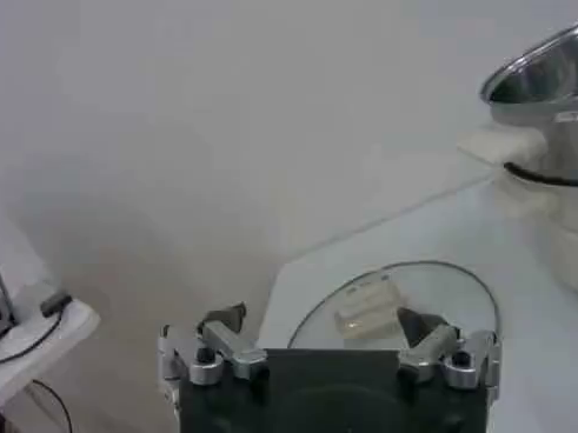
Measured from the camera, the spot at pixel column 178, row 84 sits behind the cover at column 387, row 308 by 21.5 cm.
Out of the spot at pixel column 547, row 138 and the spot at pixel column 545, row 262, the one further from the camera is the spot at pixel column 545, row 262.
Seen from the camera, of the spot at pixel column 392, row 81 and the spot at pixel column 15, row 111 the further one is the spot at pixel column 15, row 111.
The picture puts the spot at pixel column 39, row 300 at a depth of 65.9 cm.
